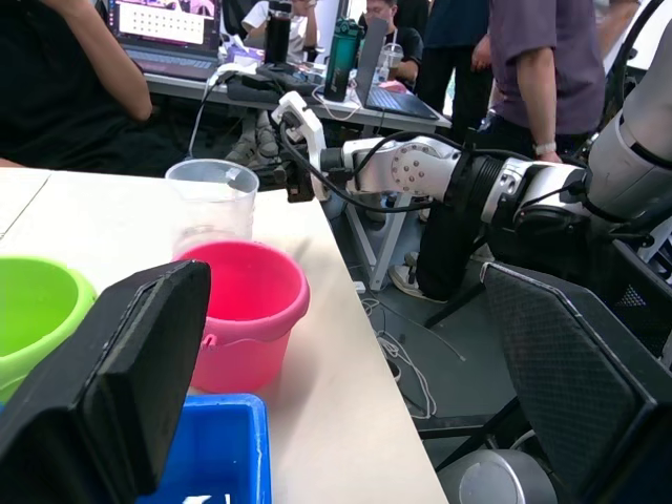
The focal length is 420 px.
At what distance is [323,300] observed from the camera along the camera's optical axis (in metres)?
0.466

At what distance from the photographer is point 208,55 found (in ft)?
3.659

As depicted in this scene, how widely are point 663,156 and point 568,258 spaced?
0.362ft

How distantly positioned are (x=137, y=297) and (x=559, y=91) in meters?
1.201

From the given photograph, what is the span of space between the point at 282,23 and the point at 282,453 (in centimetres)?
108.0

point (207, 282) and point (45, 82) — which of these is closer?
point (207, 282)

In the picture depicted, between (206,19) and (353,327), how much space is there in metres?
1.004

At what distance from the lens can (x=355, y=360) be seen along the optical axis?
1.307 feet

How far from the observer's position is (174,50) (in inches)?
42.97

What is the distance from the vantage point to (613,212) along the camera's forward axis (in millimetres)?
315

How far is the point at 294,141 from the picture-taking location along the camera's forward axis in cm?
46.2

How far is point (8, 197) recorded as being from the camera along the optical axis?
52.7 centimetres

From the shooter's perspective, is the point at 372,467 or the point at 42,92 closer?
the point at 372,467

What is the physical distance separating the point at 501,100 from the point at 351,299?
0.855 metres

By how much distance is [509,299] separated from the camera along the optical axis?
0.091 metres

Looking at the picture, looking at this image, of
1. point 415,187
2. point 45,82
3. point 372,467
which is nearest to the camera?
point 372,467

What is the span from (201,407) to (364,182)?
0.299 metres

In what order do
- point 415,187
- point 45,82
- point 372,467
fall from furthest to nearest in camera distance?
1. point 45,82
2. point 415,187
3. point 372,467

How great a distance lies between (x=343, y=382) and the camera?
373 mm

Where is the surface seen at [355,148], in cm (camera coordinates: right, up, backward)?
(2.2, 11.1, -44.5)

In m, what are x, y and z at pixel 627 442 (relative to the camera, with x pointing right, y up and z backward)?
(0.043, -0.028, -0.059)

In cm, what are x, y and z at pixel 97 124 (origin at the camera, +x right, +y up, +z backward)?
(-53.3, 28.5, -91.2)

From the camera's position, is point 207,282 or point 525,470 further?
point 525,470
